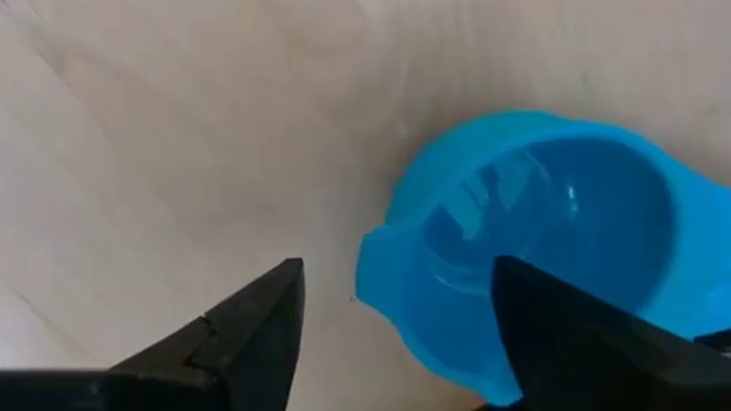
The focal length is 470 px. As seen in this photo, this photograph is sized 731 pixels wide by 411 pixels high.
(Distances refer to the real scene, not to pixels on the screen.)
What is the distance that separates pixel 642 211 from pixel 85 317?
0.141 metres

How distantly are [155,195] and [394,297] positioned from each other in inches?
2.49

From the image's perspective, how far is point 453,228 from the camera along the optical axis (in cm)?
12.6

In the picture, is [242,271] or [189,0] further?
[242,271]

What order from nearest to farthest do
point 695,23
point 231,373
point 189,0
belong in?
point 231,373 < point 189,0 < point 695,23

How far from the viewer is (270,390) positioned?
0.257 ft

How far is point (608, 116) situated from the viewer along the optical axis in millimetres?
124

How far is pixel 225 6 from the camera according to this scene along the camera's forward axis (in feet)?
0.318

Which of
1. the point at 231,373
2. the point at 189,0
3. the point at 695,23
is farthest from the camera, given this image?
the point at 695,23

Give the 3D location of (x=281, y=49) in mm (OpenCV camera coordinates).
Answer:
(-19, -35, 103)

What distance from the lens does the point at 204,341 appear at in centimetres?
6.5

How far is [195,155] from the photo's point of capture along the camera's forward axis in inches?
4.29

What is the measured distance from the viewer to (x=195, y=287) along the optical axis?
4.86 inches

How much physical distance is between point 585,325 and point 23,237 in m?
0.124

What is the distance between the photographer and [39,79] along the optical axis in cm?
9.6

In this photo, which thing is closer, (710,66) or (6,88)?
(6,88)

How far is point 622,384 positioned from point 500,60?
0.077 m

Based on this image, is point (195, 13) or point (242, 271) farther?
point (242, 271)

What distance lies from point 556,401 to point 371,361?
7.4 centimetres

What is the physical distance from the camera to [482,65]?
112 mm

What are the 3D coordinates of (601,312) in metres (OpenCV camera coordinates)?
(0.038, 0.017, 0.076)

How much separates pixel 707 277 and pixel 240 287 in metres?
0.115

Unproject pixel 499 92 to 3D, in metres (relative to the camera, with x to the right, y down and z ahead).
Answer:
(0.033, -0.028, 0.116)
